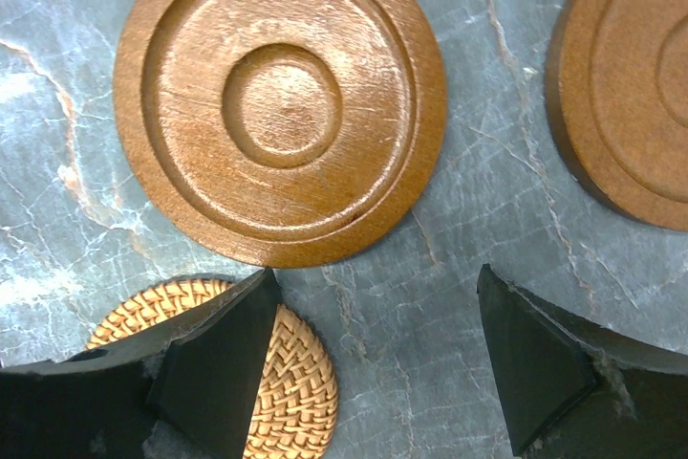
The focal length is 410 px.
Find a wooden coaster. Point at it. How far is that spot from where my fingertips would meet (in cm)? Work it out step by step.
Where the fingertips would meet: pixel (376, 277), depth: about 15.0 cm
Wooden coaster: pixel (280, 100), depth: about 14.0 cm
Ahead = object depth - fingertip depth = 14.0 - 15.0 = -1.0 cm
Right of the fingertips: about -3.3 cm
Down from the fingertips: about -6.1 cm
Total distance = sqrt(ahead^2 + right^2 + down^2) = sqrt((-1.0)^2 + (-3.3)^2 + (-6.1)^2) = 7.0 cm
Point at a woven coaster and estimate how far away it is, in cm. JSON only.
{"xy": [294, 416], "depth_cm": 16.0}
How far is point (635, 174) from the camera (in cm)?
14.1
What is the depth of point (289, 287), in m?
0.16
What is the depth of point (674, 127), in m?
0.14
